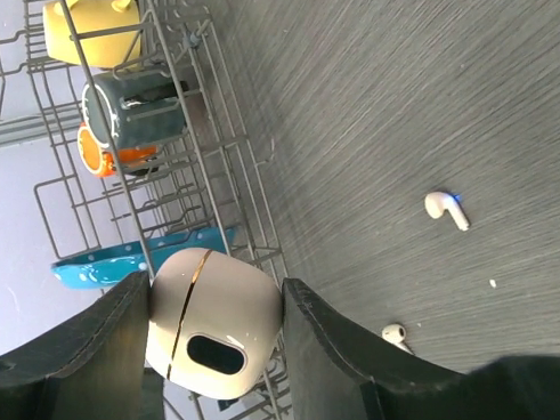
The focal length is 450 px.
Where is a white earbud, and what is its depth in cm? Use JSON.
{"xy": [439, 202], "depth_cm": 28.1}
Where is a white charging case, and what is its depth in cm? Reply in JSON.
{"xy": [216, 307], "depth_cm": 13.5}
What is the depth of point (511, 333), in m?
0.274
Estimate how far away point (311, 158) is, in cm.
39.5
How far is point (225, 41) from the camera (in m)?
0.459
